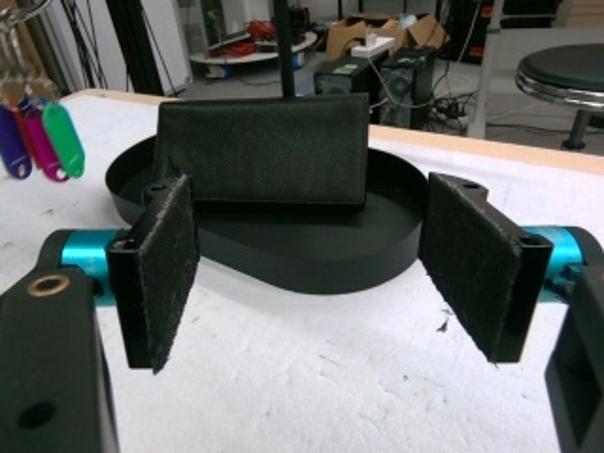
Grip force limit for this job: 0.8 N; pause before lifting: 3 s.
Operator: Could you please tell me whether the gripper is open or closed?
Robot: The gripper is open.
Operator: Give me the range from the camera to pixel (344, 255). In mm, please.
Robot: 297
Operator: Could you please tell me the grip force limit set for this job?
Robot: 0.8 N
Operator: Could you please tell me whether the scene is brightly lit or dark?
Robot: Brightly lit
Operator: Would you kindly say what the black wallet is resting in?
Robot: A black tray
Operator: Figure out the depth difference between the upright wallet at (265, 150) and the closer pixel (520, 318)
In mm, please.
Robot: 257
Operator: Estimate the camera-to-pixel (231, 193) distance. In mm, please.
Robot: 340
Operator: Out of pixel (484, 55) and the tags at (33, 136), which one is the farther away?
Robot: pixel (484, 55)
